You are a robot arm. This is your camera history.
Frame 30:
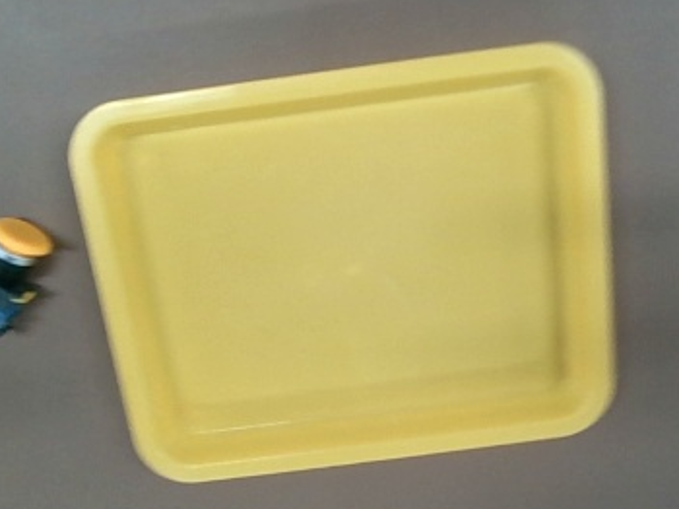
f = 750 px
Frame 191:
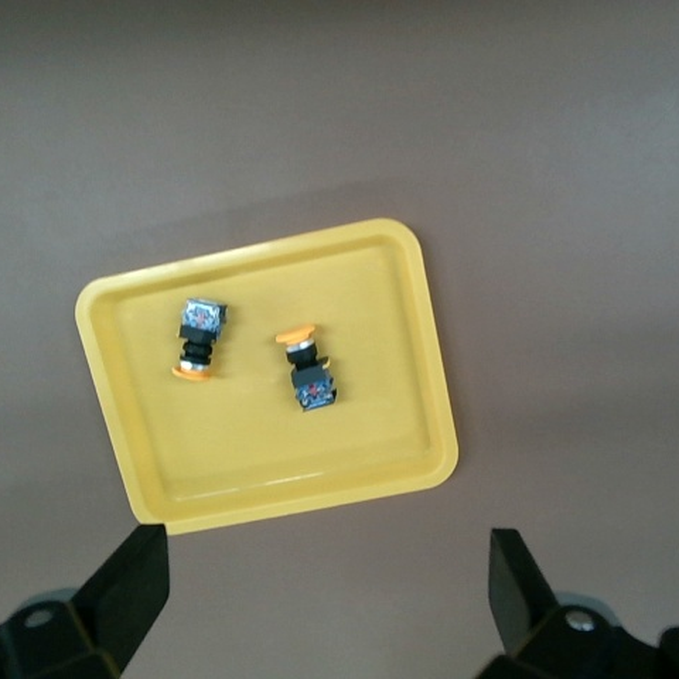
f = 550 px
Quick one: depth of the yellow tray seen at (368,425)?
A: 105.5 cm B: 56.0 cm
B
